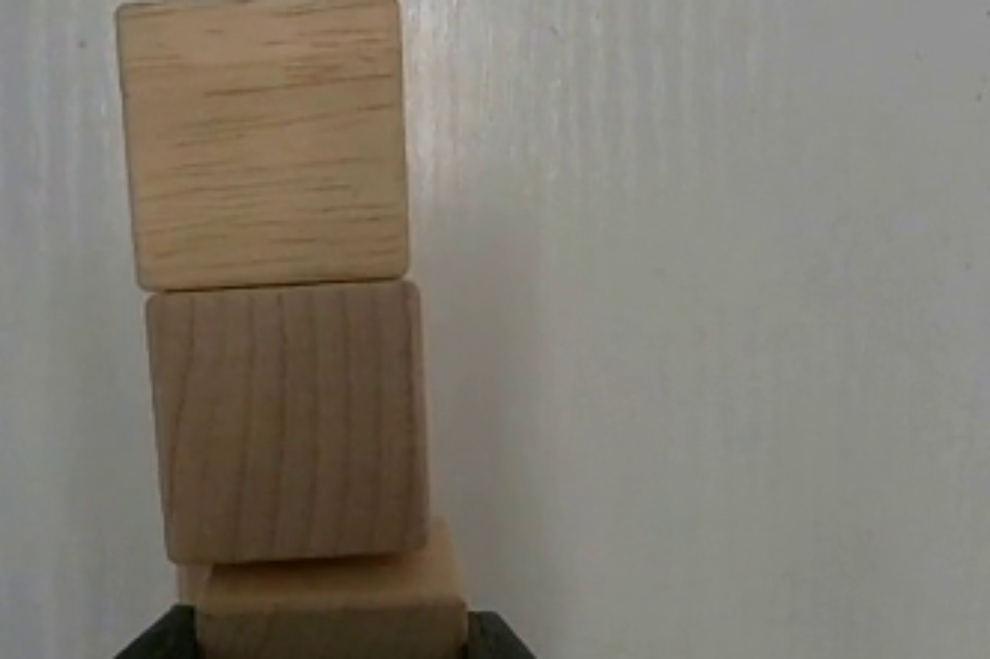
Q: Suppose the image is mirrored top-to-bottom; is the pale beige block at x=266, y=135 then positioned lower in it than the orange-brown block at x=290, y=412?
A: yes
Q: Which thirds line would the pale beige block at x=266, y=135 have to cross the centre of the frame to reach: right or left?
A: right
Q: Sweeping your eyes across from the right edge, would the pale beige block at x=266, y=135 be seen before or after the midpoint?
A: after
